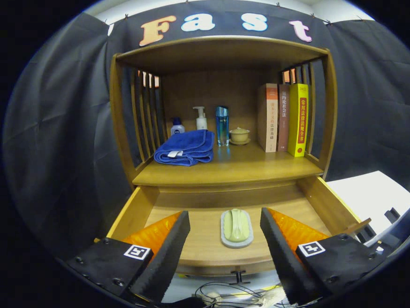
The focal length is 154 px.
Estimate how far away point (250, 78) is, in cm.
59.6
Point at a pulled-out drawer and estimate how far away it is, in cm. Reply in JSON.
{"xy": [330, 203], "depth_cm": 30.7}
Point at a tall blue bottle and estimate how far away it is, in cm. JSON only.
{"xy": [222, 125], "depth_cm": 62.2}
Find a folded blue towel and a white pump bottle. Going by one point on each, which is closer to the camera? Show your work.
Folded blue towel: pixel (186, 148), depth ≈ 47.1 cm
White pump bottle: pixel (200, 118), depth ≈ 62.6 cm
Compare the depths: 47.1 < 62.6
Closer: folded blue towel
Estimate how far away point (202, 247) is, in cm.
29.6
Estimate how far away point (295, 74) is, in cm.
45.0
